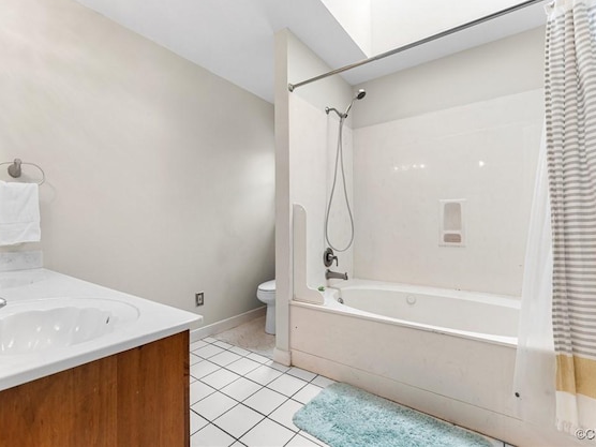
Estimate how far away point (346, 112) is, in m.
2.341
